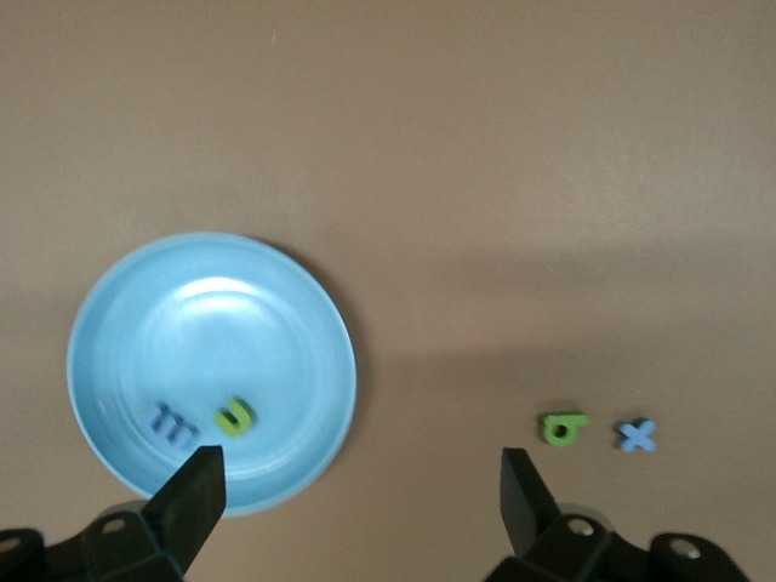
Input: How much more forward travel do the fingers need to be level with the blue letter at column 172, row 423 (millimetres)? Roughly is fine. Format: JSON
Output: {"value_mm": 176}
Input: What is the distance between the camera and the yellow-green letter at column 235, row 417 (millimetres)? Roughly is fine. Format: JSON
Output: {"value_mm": 347}
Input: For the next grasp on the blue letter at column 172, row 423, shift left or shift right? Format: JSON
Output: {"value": "left"}
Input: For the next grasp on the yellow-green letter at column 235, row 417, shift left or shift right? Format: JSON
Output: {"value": "left"}
